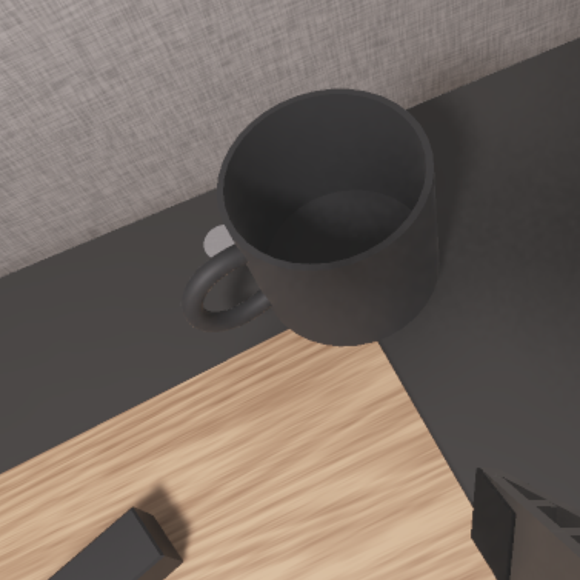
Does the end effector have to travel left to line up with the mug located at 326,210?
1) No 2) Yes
1
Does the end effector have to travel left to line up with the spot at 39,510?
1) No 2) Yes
2
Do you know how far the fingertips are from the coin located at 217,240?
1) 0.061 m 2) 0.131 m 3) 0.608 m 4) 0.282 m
4
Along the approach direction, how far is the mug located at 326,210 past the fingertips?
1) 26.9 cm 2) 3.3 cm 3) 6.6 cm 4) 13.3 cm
1
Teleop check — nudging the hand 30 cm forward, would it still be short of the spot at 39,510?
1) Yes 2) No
2
